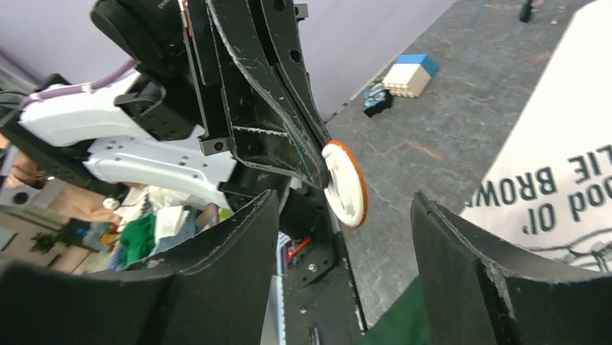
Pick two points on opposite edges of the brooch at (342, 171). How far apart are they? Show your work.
Actual span ≈ 4.1 cm
Edges: (336, 141), (353, 227)
Apparent span = √((353 - 336)² + (227 - 141)²) = 88 px
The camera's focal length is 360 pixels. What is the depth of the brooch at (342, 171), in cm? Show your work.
Depth = focal length × actual span / apparent span = 360 × 4.1 / 88 = 16.8 cm
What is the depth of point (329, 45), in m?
0.70
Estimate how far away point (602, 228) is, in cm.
26.5
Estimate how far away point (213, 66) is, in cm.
21.1
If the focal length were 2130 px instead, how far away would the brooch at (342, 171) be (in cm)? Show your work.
Depth = focal length × actual span / apparent span = 2130 × 4.1 / 88 = 99.2 cm
